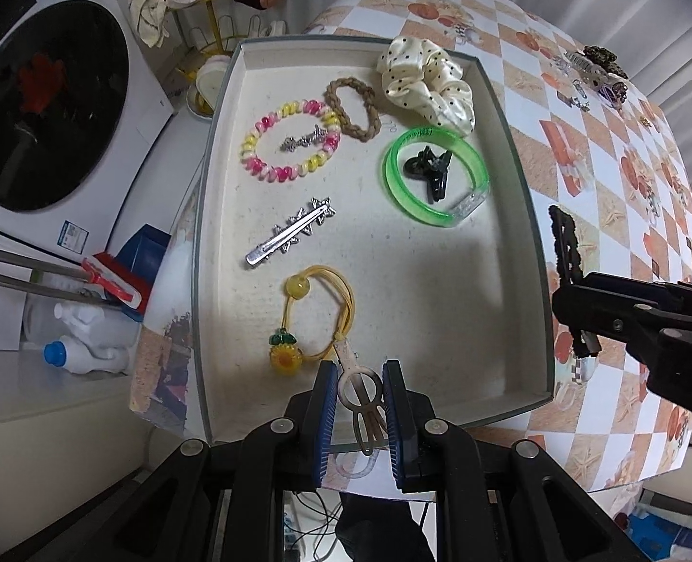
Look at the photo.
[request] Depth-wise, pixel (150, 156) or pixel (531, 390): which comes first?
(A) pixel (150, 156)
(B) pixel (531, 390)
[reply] (B)
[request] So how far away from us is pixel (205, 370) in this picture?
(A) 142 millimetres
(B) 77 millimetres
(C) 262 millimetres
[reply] (A)
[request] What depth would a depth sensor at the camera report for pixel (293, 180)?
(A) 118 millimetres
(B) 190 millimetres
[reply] (B)
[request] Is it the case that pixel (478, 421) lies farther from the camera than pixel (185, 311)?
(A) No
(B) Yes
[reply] (A)
